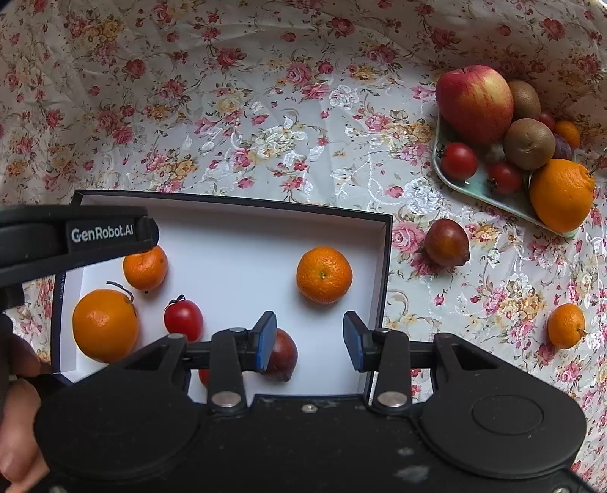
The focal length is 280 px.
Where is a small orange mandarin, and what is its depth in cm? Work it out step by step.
Position in the image: (323, 271)
Opposite edges: (299, 262), (349, 287)
Size in the image = sqrt((349 - 299)^2 + (287 - 262)^2) = 56 px
Actual size ≈ 3.9 cm
Distance from the camera = focal length * actual size / size in the image = 280 * 3.9 / 56 = 19.5 cm
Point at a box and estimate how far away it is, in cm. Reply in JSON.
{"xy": [235, 252], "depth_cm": 23.0}
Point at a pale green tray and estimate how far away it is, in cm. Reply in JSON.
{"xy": [475, 187], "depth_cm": 22.2}
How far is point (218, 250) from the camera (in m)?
0.232
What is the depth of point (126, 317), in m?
0.198
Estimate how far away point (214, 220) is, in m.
0.236
